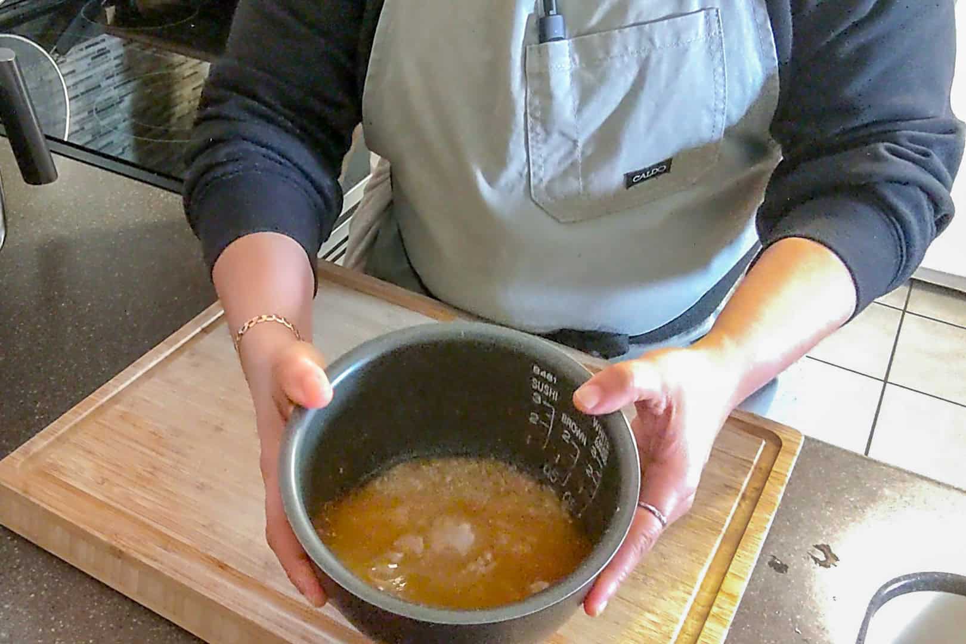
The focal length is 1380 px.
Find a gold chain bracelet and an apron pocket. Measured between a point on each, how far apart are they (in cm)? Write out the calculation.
Gold chain bracelet: at (262, 319), depth ≈ 105.1 cm
Apron pocket: at (624, 115), depth ≈ 114.9 cm
Gap in the image plane ≈ 33.2 cm
Depth gap = 114.9 - 105.1 = 9.8 cm
Total distance = sqrt(gap in the image plane^2 + depth gap^2) = sqrt(33.2^2 + 9.8^2) = 34.6 cm
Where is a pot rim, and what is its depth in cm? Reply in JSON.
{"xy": [450, 614], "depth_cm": 77.9}
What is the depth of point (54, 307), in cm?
127.1
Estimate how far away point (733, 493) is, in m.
1.093
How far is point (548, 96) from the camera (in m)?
1.140
